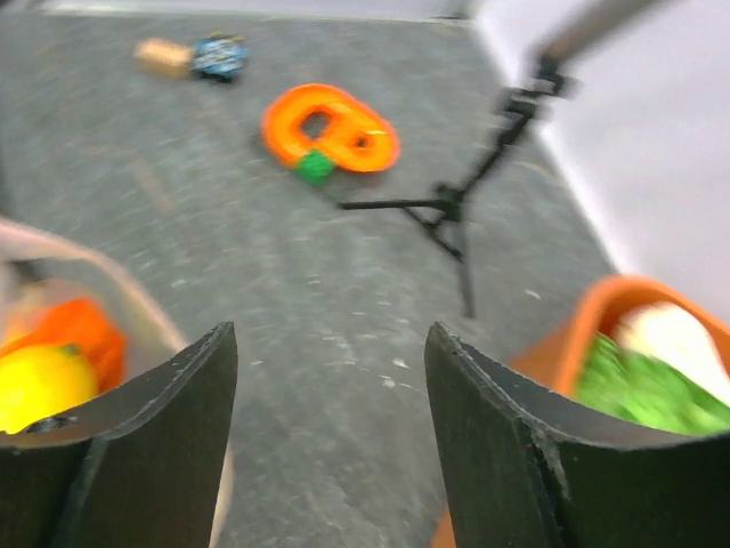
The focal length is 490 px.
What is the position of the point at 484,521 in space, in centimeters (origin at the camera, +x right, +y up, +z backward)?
(2.2, -4.6, -9.3)

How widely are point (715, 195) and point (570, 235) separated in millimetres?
157

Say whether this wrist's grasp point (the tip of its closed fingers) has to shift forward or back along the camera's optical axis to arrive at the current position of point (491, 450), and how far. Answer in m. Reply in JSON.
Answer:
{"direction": "back", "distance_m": 0.060}

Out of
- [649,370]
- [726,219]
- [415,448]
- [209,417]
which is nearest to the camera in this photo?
[209,417]

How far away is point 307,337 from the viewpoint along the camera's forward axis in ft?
1.543

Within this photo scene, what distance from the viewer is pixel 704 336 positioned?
379 mm

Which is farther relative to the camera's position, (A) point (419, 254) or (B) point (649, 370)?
(A) point (419, 254)

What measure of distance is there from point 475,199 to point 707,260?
0.899 feet

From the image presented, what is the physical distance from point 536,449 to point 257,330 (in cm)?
40.8

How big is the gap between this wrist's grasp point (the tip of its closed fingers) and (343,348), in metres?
0.334

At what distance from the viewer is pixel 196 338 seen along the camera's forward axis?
1.424 feet

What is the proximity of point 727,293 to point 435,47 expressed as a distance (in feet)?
1.669

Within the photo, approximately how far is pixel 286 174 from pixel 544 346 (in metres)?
0.321

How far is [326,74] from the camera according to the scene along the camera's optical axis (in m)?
0.648

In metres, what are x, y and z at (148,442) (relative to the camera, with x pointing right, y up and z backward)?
(-0.035, -0.027, -0.077)

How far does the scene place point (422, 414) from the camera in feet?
1.559

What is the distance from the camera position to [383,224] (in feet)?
1.854

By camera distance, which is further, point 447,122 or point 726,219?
point 447,122

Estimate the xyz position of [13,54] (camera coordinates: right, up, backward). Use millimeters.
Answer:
(-376, 234, -501)

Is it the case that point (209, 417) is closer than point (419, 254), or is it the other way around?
point (209, 417)

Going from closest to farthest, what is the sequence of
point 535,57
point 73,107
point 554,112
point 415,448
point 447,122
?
point 535,57 → point 415,448 → point 73,107 → point 447,122 → point 554,112

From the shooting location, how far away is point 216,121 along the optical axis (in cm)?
55.1

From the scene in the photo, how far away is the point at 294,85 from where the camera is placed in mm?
620

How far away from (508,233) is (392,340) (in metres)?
0.228

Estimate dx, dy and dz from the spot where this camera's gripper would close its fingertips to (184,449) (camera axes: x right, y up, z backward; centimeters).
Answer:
(-2.5, -1.7, 5.5)

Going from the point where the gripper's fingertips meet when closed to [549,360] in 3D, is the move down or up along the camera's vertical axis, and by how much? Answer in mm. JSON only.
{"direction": "down", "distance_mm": 50}

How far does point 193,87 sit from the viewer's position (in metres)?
0.563
